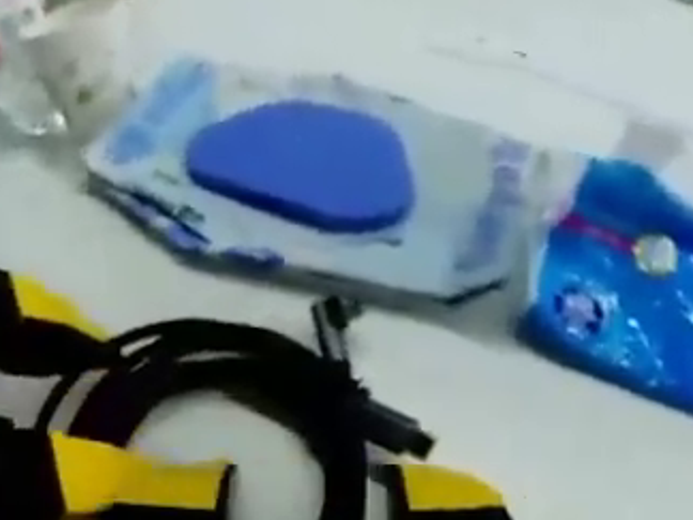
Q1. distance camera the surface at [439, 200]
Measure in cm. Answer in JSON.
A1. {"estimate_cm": 18.3}

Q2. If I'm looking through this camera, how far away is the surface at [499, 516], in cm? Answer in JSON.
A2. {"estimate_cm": 7.7}

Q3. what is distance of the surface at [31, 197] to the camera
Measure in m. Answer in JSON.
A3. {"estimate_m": 0.215}

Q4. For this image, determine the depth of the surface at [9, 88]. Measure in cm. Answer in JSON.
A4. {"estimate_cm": 22.6}

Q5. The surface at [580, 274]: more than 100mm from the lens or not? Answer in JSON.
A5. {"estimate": true}

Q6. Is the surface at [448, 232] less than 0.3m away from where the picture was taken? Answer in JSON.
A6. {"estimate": true}

